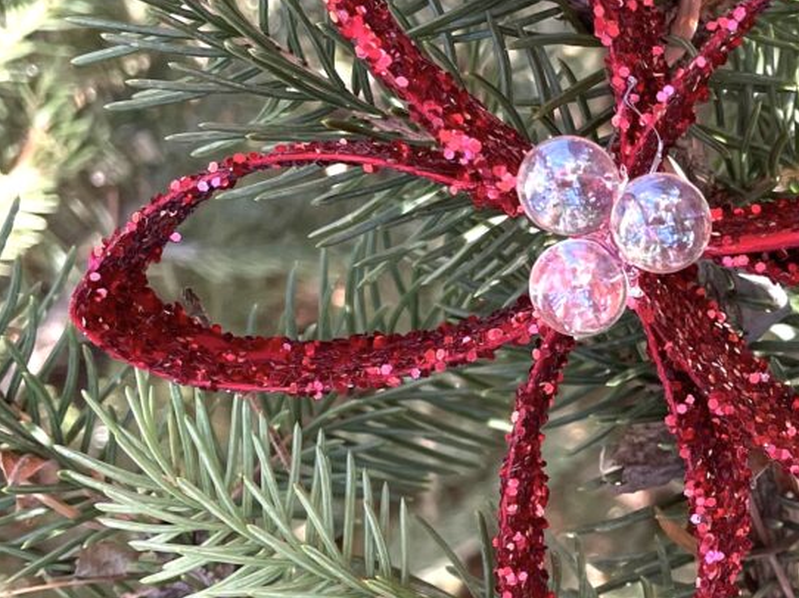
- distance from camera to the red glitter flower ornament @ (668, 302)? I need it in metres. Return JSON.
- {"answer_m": 0.24}
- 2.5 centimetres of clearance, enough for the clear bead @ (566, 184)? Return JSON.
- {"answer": true}
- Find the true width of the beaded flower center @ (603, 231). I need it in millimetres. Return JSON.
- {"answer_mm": 21}
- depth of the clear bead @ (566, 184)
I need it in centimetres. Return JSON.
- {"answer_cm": 23}
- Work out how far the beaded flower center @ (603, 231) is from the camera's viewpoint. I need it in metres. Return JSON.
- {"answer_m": 0.23}
